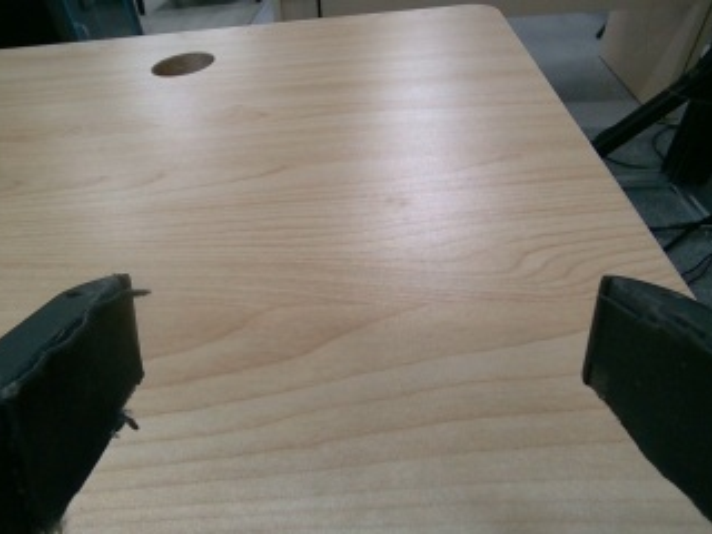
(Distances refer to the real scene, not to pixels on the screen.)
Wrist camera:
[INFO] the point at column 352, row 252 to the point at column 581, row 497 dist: 11.0 cm
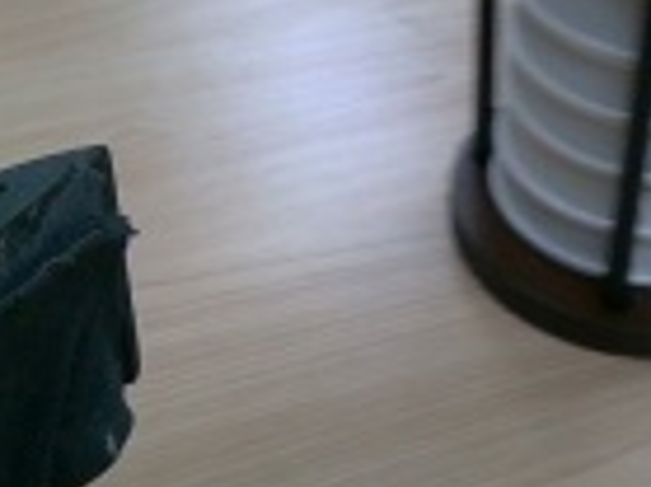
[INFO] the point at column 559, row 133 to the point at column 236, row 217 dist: 10.1 cm
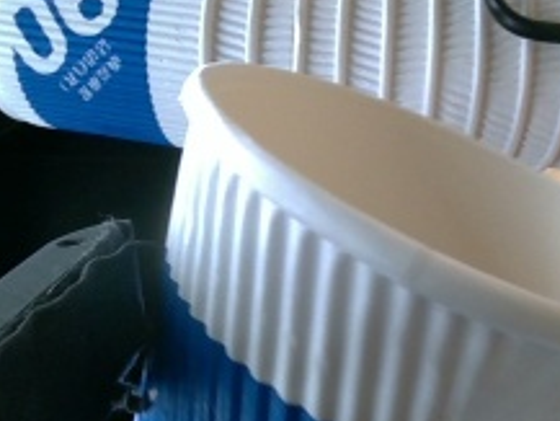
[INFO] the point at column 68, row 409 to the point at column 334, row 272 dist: 4.1 cm
